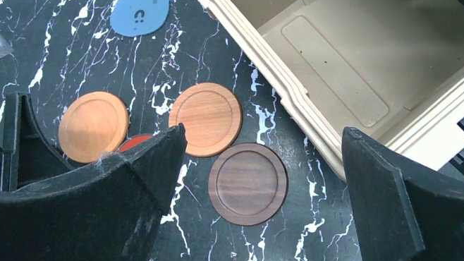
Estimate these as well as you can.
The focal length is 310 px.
**Question:** Which horizontal direction in the frame leads the tan case near (376, 57) to the grey-blue coaster near (140, 13)?
**Answer:** Left.

**Question:** In this wrist-camera shot, is the tan case near (376, 57) to the right or the left of the marked orange coaster near (206, 106)?
**Answer:** Right.

**Question:** From what you can see on screen, is the marked orange coaster near (206, 106) up or down from the grey-blue coaster near (140, 13)?
**Answer:** Down.

**Question:** Would the gripper's fingertips be past the tan case near (376, 57) after a 40 cm push forward?
**Answer:** Yes.

